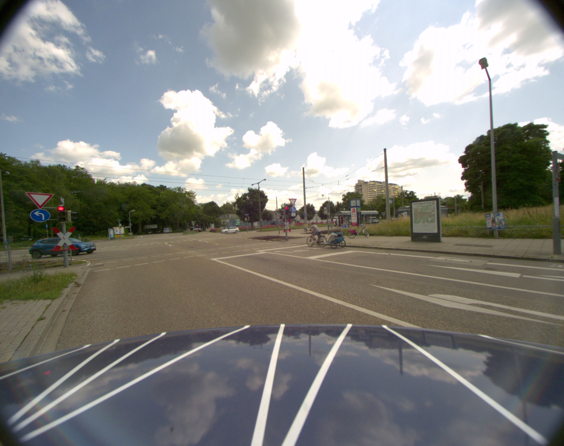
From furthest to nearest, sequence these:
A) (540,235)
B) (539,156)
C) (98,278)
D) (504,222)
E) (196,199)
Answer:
(196,199)
(539,156)
(504,222)
(540,235)
(98,278)

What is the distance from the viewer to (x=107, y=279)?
7.48 meters

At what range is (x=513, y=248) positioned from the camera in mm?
8509

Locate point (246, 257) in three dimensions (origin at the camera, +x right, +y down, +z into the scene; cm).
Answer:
(-193, 171, 1039)

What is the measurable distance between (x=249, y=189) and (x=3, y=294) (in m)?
49.3

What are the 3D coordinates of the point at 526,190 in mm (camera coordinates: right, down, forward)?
(48602, -7022, 39515)

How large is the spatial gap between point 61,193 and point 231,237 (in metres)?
45.9

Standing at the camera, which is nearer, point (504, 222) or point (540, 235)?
point (540, 235)

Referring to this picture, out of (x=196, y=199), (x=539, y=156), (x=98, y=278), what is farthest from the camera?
(x=196, y=199)

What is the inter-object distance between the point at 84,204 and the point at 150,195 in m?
17.6

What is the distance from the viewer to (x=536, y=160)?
123 feet

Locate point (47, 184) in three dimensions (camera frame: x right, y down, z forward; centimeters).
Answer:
(-4661, -807, 3911)

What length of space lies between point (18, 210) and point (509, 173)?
299 ft

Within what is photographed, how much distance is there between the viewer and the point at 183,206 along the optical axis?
234 ft

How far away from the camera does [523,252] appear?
7.69 meters

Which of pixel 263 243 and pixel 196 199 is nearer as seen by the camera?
pixel 263 243

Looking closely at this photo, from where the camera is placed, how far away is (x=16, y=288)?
5.71 metres

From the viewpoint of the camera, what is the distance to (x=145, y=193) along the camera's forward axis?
2672 inches

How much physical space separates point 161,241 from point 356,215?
25.8m

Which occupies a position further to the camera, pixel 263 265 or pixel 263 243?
pixel 263 243

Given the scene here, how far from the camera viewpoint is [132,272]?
8498mm

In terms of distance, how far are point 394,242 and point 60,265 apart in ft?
63.8

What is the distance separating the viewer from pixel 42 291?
5309mm
